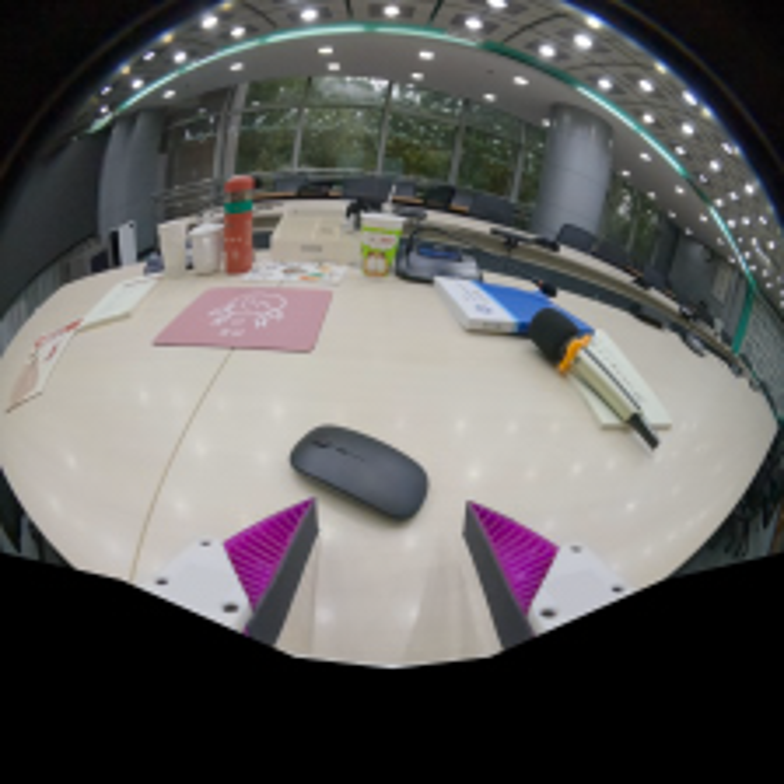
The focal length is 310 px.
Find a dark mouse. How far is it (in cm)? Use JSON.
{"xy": [365, 470], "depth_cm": 22.1}
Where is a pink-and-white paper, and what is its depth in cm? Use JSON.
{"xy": [278, 320], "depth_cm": 42.4}
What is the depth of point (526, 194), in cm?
438.4
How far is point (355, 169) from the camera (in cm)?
400.4
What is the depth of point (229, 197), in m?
0.468
